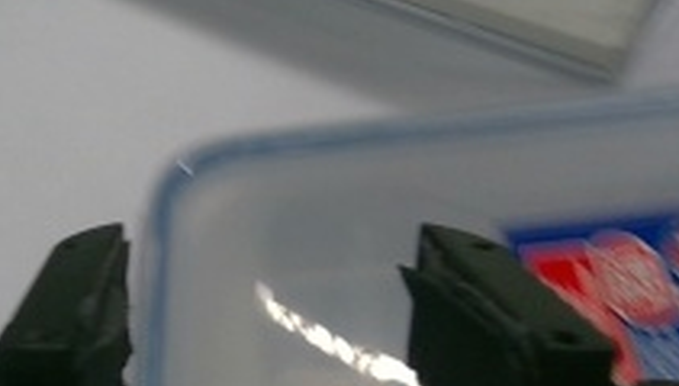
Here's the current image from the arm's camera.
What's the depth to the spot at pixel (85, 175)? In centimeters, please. 26 centimeters
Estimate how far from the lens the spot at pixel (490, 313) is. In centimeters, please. 8 centimeters
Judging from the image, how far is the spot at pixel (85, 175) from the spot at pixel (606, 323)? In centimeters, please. 19 centimeters
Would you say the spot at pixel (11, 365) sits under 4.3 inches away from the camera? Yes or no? Yes
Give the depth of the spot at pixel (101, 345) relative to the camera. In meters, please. 0.07 meters
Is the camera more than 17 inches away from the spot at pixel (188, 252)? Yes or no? No
